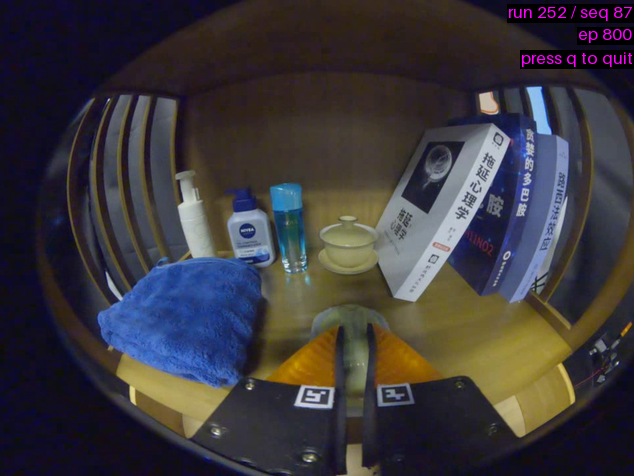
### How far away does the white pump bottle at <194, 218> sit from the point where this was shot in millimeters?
287 millimetres.

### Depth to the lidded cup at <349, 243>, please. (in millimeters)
Somewhere near 262 millimetres.

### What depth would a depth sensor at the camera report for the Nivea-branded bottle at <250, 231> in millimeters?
The depth is 292 millimetres.

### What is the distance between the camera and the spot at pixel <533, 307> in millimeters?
156 millimetres.

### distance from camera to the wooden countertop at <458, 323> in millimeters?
The camera is 174 millimetres from the wooden countertop at <458, 323>.

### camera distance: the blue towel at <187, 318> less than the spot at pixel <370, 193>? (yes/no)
yes

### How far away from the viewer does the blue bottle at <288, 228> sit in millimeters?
Roughly 271 millimetres.

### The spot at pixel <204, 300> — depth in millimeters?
The spot at pixel <204, 300> sits about 164 millimetres away.

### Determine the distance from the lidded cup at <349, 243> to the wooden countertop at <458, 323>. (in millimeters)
Approximately 168 millimetres.

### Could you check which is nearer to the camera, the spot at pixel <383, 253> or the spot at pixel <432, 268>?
Closer: the spot at pixel <432, 268>

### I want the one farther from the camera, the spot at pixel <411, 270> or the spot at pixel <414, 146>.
It would be the spot at pixel <414, 146>.

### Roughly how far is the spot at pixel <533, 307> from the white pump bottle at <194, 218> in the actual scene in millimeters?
About 494 millimetres apart.

